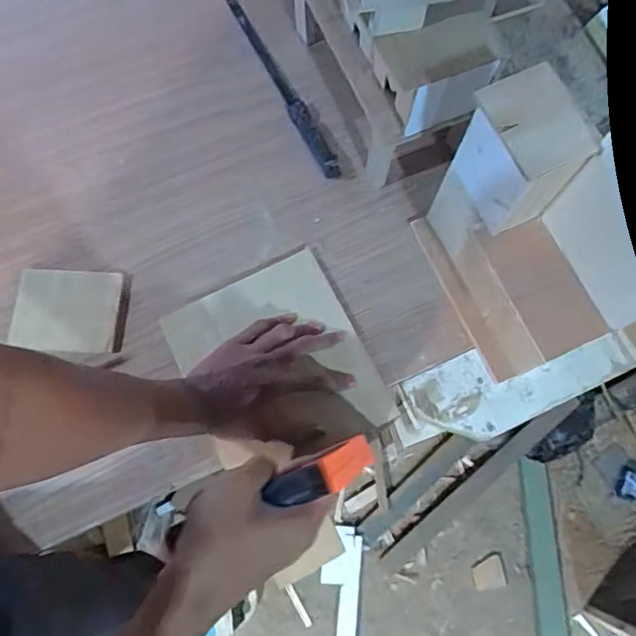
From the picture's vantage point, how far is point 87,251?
23.76 inches

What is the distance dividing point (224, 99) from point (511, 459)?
96.8 centimetres

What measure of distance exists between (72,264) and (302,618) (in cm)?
92.6

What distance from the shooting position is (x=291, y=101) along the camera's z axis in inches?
25.67

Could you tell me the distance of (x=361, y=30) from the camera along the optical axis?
0.576m

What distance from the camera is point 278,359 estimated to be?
53.0cm

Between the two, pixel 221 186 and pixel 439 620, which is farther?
pixel 439 620

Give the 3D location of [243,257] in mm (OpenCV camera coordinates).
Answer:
(-82, -67, 611)

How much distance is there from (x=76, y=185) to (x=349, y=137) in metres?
0.317

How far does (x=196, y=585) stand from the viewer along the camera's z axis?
0.302m

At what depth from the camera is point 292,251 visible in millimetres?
606

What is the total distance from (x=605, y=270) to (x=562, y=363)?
138 mm

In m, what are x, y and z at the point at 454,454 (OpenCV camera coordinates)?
(0.307, 0.307, 1.242)

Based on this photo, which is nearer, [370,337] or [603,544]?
[370,337]

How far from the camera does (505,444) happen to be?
4.045 feet

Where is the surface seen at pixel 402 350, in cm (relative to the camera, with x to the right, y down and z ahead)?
(8.8, 3.4, 57.8)

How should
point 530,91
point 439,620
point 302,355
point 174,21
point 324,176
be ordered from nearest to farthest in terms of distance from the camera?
point 530,91, point 302,355, point 324,176, point 174,21, point 439,620

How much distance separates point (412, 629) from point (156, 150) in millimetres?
1068

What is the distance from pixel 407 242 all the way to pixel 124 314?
31.4 cm

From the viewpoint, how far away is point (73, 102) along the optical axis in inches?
25.75

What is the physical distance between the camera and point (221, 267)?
0.606 metres

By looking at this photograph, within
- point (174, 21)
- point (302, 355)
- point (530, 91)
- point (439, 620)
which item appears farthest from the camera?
point (439, 620)

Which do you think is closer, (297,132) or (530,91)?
(530,91)
